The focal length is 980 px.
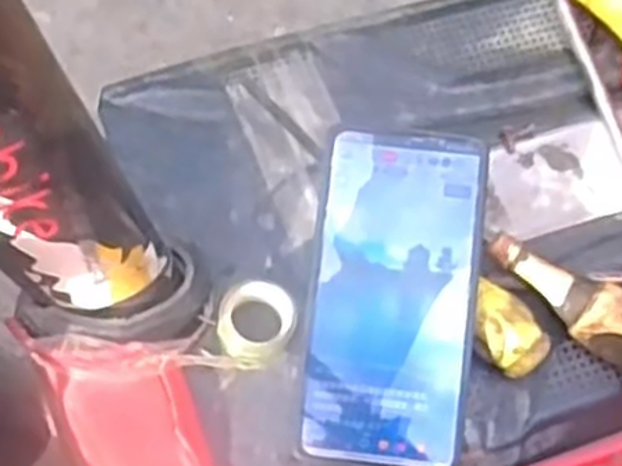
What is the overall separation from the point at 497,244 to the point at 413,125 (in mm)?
87

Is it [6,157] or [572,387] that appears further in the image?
[572,387]

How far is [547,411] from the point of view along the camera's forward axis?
476 mm

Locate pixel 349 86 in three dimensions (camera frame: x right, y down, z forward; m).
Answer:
(0.020, -0.077, 0.538)

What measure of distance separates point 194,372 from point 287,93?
0.16 metres

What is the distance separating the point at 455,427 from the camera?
17.52 inches

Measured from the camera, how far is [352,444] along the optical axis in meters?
0.44

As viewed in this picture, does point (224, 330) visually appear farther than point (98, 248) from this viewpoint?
Yes

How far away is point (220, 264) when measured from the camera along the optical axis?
19.22 inches

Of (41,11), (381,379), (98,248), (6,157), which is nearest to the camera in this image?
(6,157)

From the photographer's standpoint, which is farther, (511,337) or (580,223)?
(580,223)

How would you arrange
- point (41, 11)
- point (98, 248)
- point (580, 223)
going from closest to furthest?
point (98, 248)
point (580, 223)
point (41, 11)

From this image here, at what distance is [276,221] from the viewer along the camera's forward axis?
0.50m

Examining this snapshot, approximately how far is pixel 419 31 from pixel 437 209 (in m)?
0.14

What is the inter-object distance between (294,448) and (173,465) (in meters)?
0.06

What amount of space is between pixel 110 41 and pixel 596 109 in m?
0.57

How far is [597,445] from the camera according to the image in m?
0.49

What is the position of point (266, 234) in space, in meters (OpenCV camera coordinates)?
(-0.023, 0.001, 0.495)

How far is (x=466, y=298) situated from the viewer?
0.46 m

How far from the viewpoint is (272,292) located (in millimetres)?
463

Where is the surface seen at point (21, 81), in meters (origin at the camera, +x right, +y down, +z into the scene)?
(-0.081, -0.042, 0.276)

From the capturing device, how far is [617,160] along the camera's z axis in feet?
1.77

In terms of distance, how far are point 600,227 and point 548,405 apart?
3.99 inches
